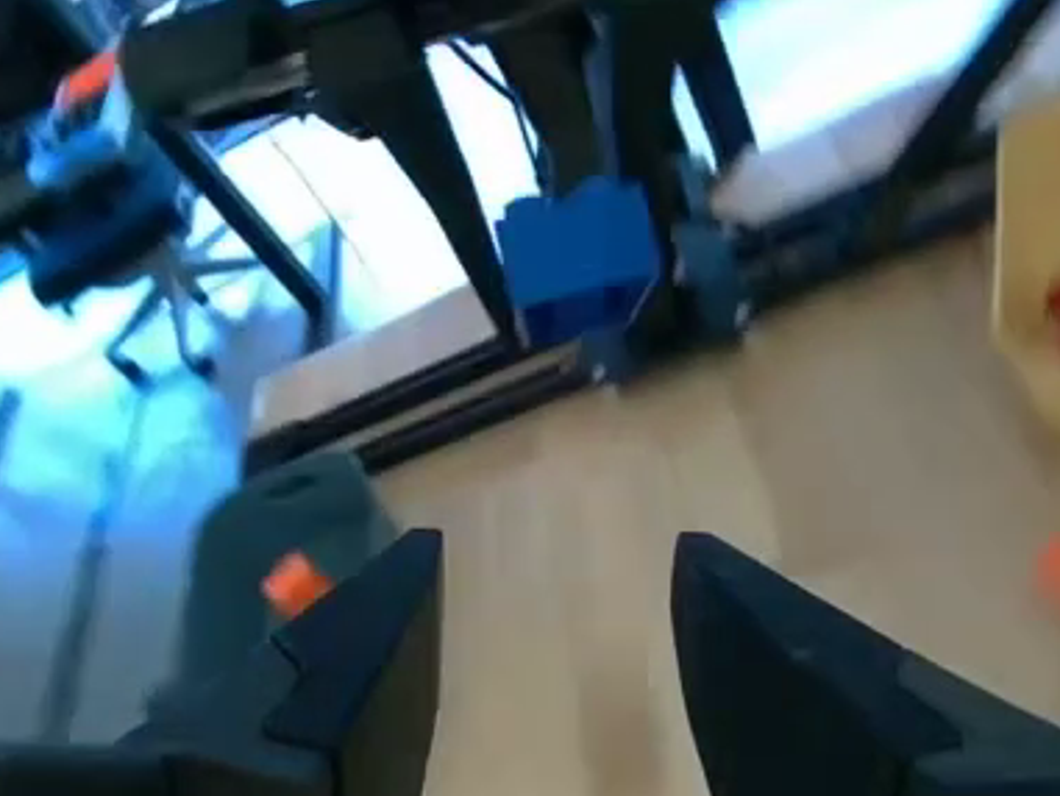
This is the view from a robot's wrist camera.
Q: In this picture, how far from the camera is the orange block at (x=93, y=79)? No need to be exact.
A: 81 inches
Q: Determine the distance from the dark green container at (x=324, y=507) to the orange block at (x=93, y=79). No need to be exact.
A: 70 inches
